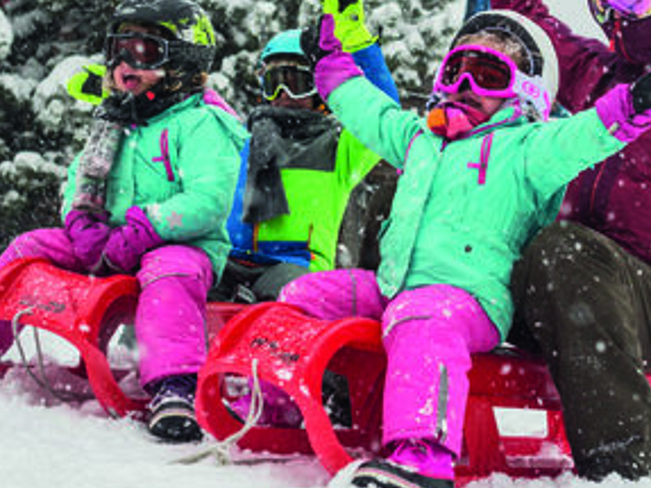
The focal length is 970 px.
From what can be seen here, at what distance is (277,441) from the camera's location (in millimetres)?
2947

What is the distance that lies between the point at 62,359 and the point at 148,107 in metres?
1.40

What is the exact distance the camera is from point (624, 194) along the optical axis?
2995 millimetres

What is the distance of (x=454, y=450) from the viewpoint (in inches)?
95.9

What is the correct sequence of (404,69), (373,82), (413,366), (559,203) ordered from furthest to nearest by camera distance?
(404,69), (373,82), (559,203), (413,366)

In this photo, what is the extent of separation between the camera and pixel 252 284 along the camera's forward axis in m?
4.23

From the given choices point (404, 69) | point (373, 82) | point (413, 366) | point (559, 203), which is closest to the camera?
point (413, 366)

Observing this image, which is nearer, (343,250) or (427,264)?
(427,264)

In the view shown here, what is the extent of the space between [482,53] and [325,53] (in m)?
0.62

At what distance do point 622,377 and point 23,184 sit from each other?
16.0 ft

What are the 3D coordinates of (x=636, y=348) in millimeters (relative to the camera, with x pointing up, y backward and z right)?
(-286, -2619, 849)

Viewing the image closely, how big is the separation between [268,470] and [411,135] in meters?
1.19

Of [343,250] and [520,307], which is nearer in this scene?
[520,307]

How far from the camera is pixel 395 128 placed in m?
3.22

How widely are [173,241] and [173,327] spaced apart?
45 centimetres

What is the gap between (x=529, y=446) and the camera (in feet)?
11.1

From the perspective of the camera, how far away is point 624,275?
2.72 meters

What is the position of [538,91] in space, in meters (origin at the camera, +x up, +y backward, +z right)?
(0.49, -3.06, 0.68)

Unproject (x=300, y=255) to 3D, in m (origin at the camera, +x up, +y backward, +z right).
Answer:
(-0.05, -4.19, -0.10)

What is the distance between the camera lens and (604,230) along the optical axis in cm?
303

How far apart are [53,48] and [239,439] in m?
4.86

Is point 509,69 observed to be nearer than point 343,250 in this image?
Yes

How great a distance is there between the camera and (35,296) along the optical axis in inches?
131
